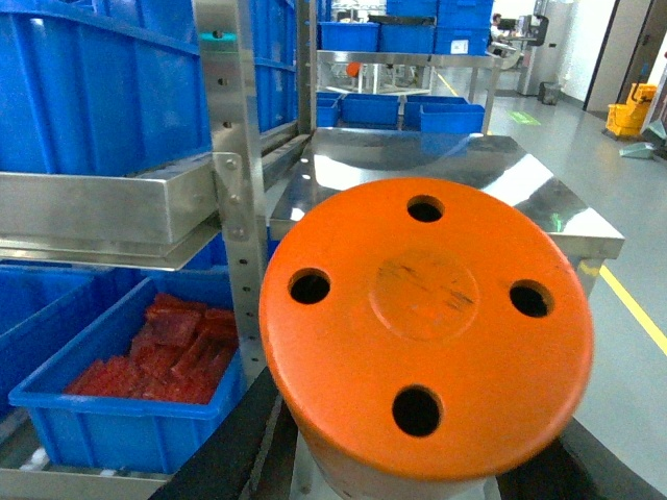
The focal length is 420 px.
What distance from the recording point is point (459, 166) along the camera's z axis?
921mm

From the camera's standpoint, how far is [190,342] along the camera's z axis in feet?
3.189

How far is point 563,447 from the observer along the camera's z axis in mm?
69

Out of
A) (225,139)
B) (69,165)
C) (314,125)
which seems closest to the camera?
(69,165)

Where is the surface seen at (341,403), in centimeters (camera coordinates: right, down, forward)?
(0.0, 2.2, 6.3)

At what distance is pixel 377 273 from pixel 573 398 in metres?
0.036

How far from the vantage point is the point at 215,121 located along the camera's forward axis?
50.5cm

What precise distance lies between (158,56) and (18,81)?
199mm

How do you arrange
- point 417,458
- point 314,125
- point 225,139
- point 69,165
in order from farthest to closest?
point 314,125
point 225,139
point 69,165
point 417,458

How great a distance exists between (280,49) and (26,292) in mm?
903

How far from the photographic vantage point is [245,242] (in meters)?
0.590

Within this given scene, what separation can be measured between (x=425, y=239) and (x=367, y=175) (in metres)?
0.808

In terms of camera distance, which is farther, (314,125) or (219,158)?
(314,125)

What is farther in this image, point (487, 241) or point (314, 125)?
point (314, 125)

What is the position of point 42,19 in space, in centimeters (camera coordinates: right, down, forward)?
(-26.7, -21.5, 37.2)

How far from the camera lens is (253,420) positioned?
0.072m

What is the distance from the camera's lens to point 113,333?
0.934 meters

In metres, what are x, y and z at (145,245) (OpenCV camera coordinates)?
(-0.214, -0.016, 0.457)

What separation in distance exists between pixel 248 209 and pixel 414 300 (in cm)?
52.2

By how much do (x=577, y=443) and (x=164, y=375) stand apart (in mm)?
911

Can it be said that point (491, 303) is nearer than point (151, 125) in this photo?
Yes

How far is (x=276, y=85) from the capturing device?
3.357 ft

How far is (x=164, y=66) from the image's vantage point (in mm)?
565
